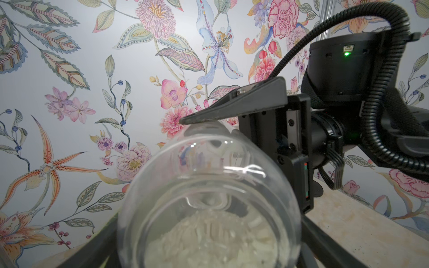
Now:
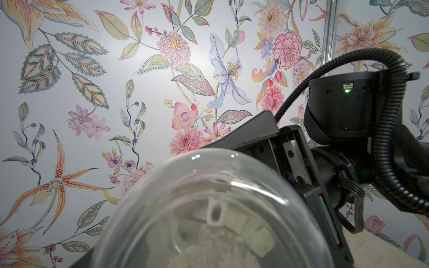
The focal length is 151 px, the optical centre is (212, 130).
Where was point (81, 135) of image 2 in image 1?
[64, 119]
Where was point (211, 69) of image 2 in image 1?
[199, 40]
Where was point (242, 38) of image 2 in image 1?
[233, 2]
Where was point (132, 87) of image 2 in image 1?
[113, 64]
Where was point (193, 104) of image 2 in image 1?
[182, 81]
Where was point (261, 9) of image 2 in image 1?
out of view
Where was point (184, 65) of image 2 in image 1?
[169, 37]
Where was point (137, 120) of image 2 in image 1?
[123, 100]
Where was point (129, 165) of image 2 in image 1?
[120, 146]
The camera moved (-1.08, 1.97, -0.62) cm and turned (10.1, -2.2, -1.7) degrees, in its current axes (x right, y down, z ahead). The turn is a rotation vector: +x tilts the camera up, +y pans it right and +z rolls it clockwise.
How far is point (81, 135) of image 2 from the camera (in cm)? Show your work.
Same point in image 1: (64, 119)
Lens distortion: small
Corrected for the turn = (64, 119) rotated by (-10.1, 2.2, 1.7) degrees = (75, 141)
Disparity in x = 75 − 81 = -6 px, too small to triangulate
Estimated depth ≈ 40.0 cm
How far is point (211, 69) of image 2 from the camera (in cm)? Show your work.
Same point in image 1: (199, 40)
Lens distortion: small, but non-square pixels can throw off triangulation
Estimated depth ≈ 52.7 cm
